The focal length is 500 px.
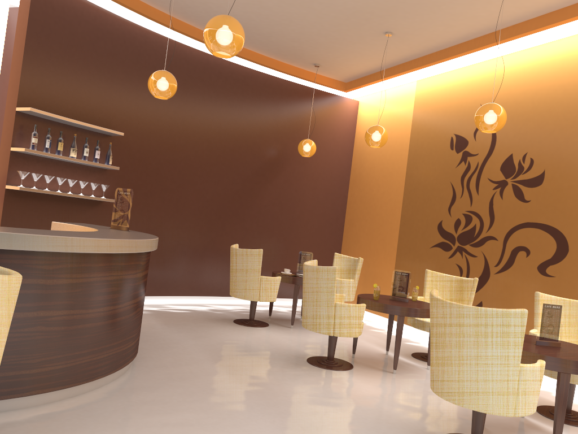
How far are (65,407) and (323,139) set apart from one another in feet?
21.6

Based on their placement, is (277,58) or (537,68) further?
(277,58)

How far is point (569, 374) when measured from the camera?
3.36 metres

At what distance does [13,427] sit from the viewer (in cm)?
287

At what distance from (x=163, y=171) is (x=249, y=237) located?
182 centimetres

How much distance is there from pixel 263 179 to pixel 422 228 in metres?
2.68

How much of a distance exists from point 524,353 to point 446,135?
4.32 metres

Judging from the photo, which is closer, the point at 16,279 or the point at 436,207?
the point at 16,279

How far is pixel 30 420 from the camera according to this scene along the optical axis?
2992 millimetres

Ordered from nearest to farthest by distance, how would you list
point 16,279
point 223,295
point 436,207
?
point 16,279 < point 436,207 < point 223,295

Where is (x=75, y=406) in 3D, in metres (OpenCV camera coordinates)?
(-1.40, 1.24, 3.27)

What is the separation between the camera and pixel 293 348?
5.57 m

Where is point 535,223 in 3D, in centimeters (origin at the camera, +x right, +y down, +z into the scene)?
(286, 8, 580)

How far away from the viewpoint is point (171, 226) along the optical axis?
7380mm

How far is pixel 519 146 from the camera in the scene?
20.1ft

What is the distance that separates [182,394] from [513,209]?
14.7 feet

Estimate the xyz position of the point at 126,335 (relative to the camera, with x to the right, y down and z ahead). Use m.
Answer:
(-1.26, 0.92, 3.87)

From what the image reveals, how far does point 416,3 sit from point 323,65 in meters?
2.67

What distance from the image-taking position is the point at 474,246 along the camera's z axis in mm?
6535

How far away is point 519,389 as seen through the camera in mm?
3039

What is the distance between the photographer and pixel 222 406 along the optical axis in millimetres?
3594

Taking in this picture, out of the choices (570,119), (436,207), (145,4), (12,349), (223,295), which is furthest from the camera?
(223,295)

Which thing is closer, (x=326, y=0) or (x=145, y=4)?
(x=326, y=0)
